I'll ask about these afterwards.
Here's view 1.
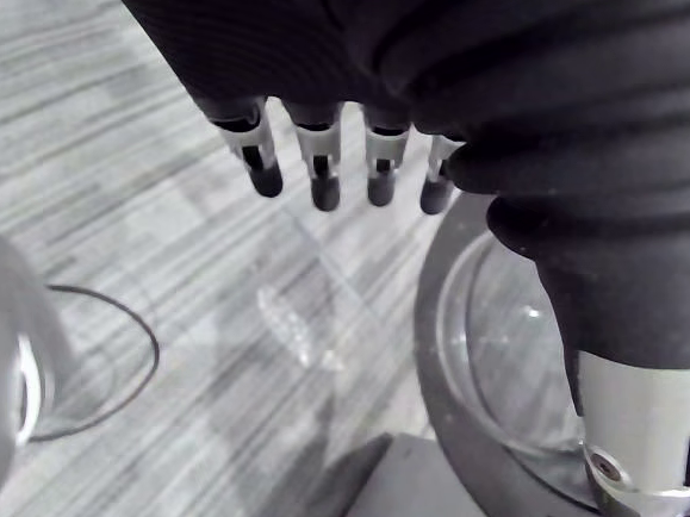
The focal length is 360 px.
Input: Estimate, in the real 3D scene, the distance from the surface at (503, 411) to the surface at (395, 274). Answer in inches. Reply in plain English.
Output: About 19.5in apart.
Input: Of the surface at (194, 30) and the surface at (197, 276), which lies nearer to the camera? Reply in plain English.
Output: That's the surface at (194, 30).
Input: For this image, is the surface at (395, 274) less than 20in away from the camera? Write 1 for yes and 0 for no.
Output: 0
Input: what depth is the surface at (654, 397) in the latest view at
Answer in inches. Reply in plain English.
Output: Close to 2.6in.
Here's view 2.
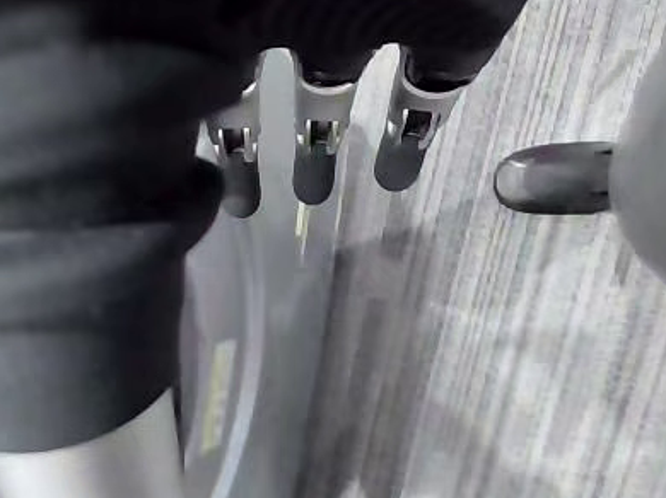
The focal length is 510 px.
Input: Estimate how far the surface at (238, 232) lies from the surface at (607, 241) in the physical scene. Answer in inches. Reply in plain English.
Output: That's roughly 14.9in.
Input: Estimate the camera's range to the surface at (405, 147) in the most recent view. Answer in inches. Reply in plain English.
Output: The depth is 6.1in.
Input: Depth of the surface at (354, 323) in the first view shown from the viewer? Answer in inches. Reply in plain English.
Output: I'd say 28.7in.
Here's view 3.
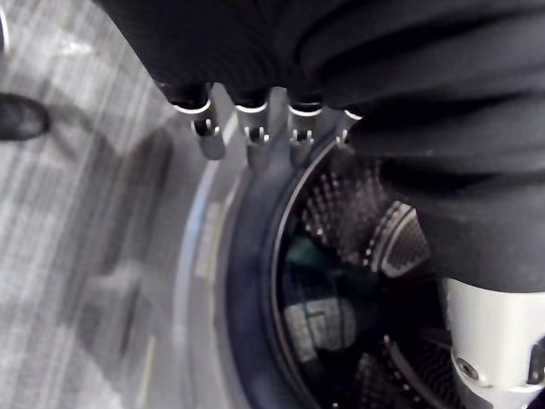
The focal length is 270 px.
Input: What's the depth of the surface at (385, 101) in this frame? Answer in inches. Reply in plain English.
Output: It's 2.4in away.
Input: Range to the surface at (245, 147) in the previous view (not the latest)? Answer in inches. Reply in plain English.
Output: Somewhere near 6.0in.
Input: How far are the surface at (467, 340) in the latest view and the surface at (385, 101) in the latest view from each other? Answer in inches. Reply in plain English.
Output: Close to 3.1in.
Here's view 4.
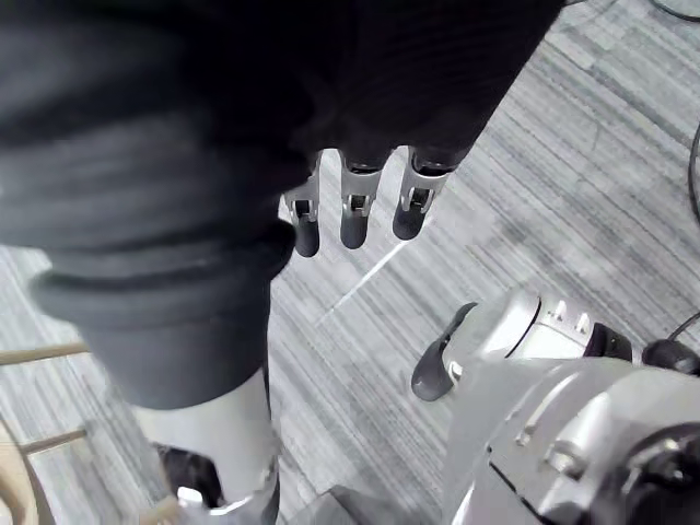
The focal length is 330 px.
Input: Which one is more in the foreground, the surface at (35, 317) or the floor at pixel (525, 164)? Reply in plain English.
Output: Should be the floor at pixel (525, 164).
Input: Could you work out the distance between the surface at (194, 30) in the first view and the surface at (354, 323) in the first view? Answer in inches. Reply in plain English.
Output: ~26.9in
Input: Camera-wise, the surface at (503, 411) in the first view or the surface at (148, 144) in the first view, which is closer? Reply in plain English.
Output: Closer: the surface at (503, 411) in the first view
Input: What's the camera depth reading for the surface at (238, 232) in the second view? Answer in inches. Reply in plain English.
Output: The depth is 14.9in.
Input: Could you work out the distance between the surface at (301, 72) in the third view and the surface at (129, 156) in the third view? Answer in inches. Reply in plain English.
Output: The distance is about 21.4in.
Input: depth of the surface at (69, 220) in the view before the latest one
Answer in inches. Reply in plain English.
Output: I'd estimate 18.2in.
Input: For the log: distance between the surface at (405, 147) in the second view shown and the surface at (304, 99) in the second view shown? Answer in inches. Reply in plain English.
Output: I'd say 1.3in.
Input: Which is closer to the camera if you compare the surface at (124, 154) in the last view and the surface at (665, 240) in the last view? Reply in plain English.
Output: Looks like the surface at (124, 154) in the last view.
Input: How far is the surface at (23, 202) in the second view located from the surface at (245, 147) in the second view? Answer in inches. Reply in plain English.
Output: About 4.4in, straight-line.
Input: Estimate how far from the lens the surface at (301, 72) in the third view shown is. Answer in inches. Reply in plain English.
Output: Around 3.1in.
